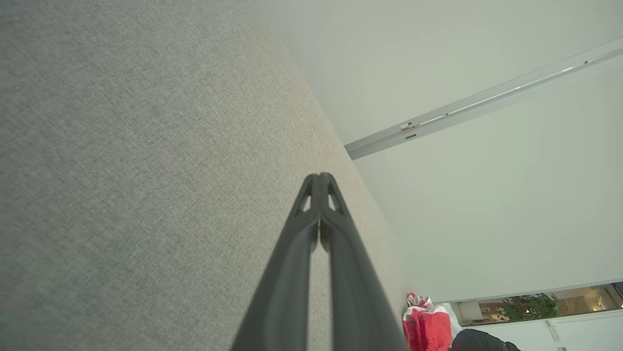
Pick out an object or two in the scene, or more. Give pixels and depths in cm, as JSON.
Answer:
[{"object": "garment", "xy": [428, 327], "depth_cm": 45.8}]

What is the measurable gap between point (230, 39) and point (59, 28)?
16.4cm

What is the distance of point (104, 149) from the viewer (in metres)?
0.136

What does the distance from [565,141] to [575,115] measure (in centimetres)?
7.8

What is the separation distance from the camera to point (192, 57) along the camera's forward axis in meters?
0.211

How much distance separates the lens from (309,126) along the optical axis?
377 millimetres

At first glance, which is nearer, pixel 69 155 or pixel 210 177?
pixel 69 155

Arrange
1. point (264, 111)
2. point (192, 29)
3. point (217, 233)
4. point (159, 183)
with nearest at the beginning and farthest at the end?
point (159, 183) → point (217, 233) → point (192, 29) → point (264, 111)

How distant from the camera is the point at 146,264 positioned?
0.462 ft

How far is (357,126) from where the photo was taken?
31.23 inches

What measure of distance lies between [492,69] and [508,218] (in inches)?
21.59

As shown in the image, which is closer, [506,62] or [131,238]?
[131,238]

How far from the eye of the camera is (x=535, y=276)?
91.9cm

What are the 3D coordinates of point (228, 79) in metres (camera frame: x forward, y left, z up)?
(0.241, 0.085, 0.090)

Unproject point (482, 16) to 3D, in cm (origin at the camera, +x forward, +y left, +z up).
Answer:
(54.9, -41.1, 36.5)

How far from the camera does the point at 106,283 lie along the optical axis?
0.406ft

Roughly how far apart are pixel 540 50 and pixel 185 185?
0.821m

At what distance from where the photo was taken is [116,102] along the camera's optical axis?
14.7cm
